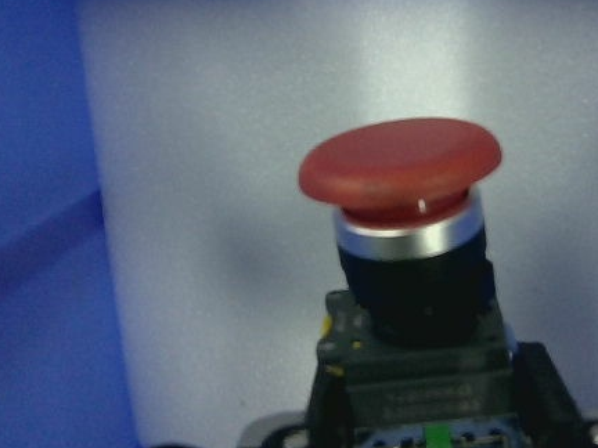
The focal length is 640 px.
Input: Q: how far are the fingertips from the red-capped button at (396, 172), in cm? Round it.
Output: 7
